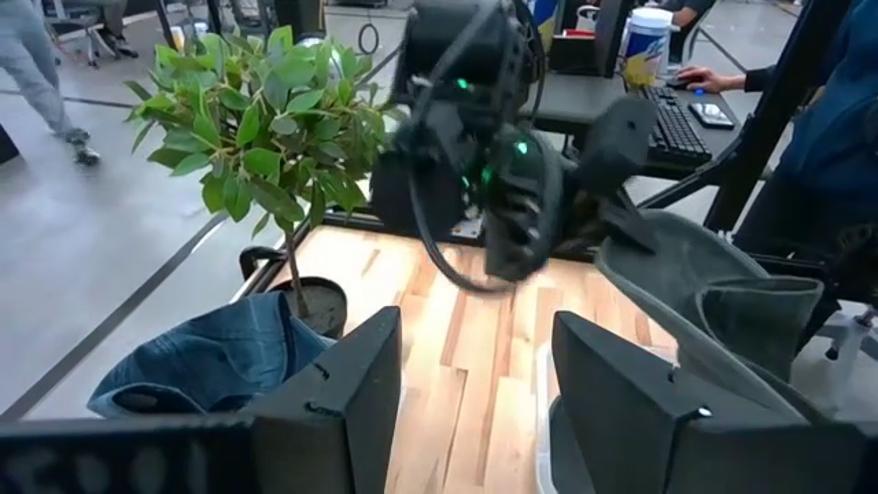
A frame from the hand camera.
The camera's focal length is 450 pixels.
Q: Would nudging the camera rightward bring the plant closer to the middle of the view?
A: no
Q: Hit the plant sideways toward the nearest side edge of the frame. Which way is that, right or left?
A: left
